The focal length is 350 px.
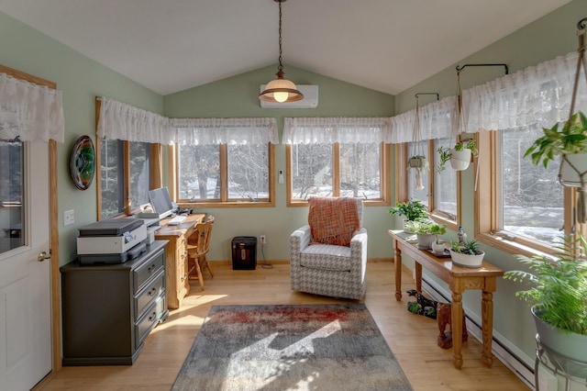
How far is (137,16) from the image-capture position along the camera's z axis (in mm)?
2494

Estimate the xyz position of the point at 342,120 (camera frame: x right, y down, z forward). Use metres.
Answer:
(0.69, -1.05, 4.88)

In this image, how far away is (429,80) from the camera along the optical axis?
3809mm

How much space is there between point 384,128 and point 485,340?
313 cm

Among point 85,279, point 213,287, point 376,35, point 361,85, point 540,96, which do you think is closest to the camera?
point 540,96

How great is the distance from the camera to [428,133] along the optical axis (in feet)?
11.9

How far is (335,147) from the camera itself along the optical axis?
5.05m

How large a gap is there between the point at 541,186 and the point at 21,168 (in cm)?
344

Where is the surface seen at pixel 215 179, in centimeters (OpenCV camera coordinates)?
(-112, -23, 502)

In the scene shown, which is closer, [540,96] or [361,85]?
[540,96]

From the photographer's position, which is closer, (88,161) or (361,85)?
(88,161)

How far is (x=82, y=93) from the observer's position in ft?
9.20

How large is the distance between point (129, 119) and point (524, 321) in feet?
12.5

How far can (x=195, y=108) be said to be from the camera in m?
4.88

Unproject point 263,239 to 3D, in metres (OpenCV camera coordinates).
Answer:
(-0.43, 0.63, 4.98)

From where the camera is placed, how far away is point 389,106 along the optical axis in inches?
197

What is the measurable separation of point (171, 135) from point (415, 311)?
12.3ft

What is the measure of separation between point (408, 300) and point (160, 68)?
11.9 ft

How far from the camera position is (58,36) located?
2.43m

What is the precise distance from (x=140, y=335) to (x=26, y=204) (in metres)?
1.26

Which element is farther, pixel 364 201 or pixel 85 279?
pixel 364 201

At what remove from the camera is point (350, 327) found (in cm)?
309

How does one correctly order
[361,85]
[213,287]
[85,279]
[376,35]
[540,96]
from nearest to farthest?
[540,96] → [85,279] → [376,35] → [213,287] → [361,85]
